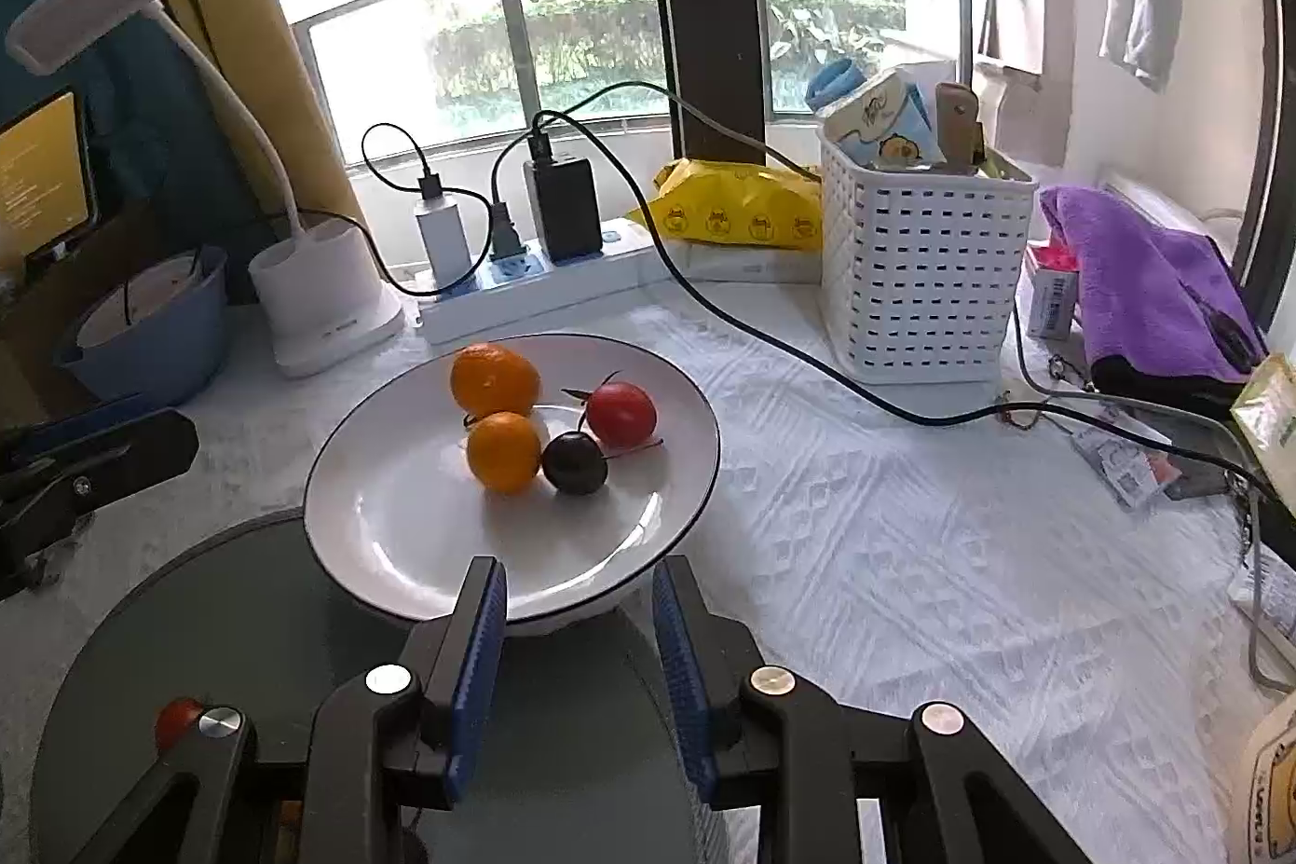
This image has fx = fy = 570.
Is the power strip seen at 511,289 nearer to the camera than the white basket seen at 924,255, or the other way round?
the white basket

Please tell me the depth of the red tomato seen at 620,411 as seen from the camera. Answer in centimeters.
24.8 cm

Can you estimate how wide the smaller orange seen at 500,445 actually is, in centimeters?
3.1 cm

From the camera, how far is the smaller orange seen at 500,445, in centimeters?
22.9 cm

